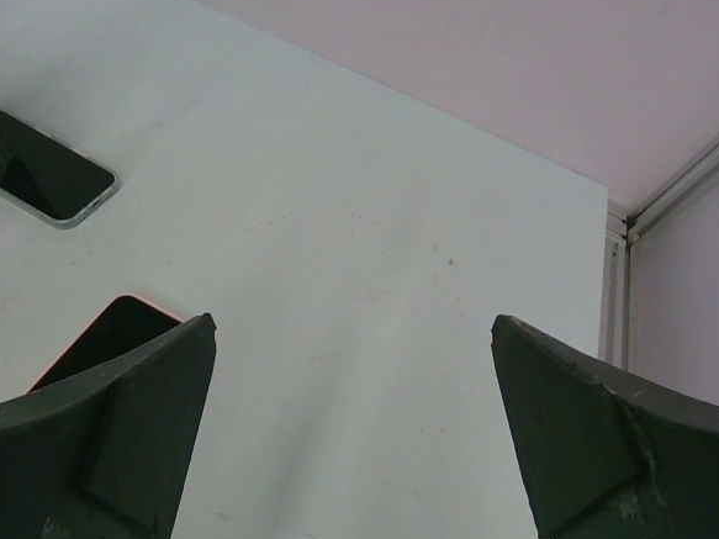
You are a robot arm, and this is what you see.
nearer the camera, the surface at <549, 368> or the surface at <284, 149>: the surface at <549, 368>
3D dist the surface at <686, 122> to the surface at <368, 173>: 36.3 cm
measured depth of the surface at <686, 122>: 53.9 cm
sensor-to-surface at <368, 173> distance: 53.8 cm
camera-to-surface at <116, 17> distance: 58.2 cm
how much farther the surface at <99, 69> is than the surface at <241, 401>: 15.6 cm
